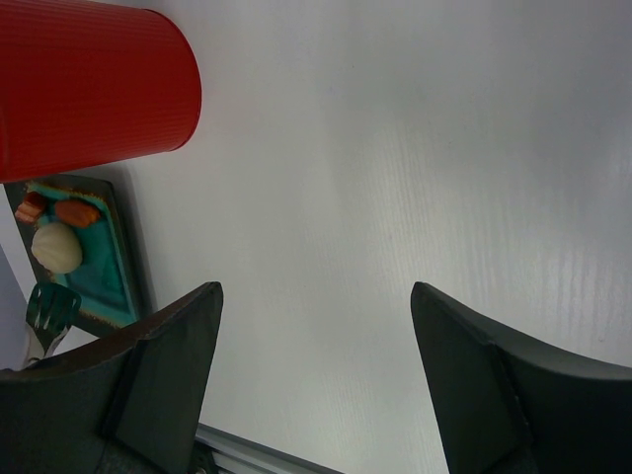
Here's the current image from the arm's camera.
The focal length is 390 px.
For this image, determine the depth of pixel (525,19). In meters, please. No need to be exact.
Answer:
0.18 meters.
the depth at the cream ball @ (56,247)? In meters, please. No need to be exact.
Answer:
0.42 meters.
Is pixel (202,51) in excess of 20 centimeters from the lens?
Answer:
Yes.
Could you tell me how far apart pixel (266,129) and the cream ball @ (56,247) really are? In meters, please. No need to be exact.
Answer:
0.30 meters.
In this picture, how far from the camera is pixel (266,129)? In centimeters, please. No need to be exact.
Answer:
27 centimeters.
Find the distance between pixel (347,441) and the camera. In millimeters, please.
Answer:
339 millimeters.
